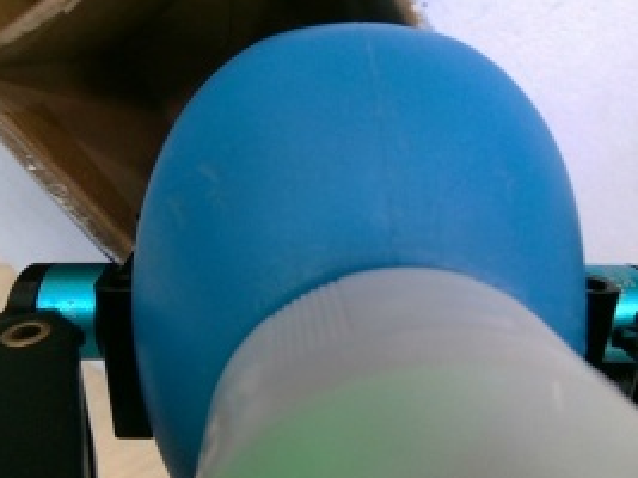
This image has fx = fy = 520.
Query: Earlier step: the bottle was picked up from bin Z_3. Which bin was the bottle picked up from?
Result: Bin Z_3
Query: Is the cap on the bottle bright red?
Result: No, it's pale and whitish.
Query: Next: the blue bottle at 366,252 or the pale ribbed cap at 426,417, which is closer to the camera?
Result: The pale ribbed cap.
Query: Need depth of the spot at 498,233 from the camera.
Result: Approximately 8.4 centimetres.
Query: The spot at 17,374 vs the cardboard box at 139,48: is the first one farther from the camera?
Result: Nope.
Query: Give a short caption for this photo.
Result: A blue bottle with a pale ribbed cap held up close by a gripper, with an open brown box behind it.
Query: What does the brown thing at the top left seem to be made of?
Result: It seems to be made of cardboard.
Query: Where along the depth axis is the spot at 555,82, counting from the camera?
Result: Approximately 30.1 centimetres.
